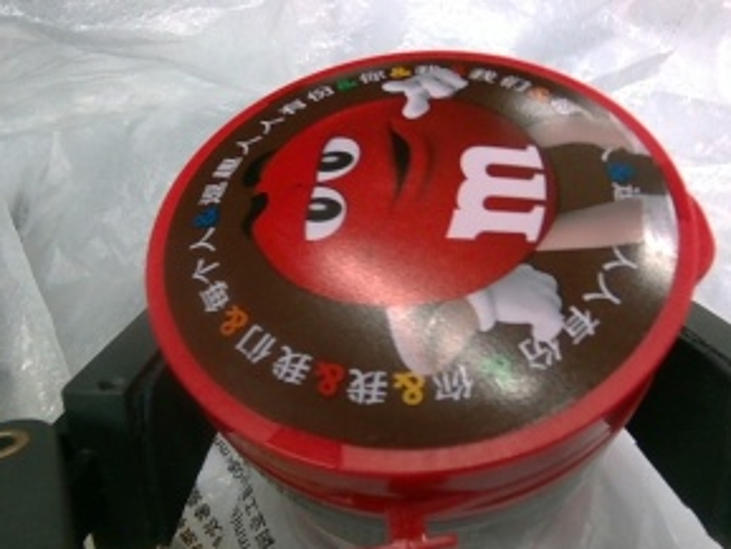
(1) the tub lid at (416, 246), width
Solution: 5.7 cm
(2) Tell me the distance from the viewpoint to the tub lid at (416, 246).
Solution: 5.8 cm
